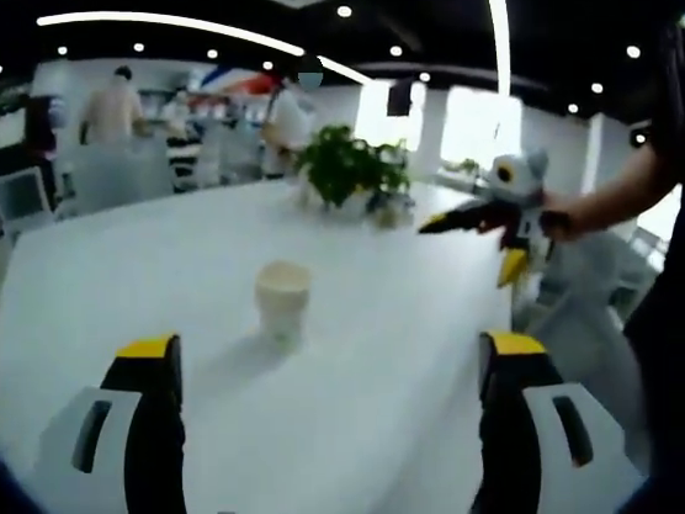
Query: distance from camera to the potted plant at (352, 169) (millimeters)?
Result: 787 millimeters
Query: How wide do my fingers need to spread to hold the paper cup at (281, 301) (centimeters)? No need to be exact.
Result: 6 centimeters
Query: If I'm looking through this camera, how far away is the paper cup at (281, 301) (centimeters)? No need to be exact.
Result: 29 centimeters
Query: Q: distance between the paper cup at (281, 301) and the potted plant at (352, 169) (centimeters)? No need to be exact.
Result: 58 centimeters
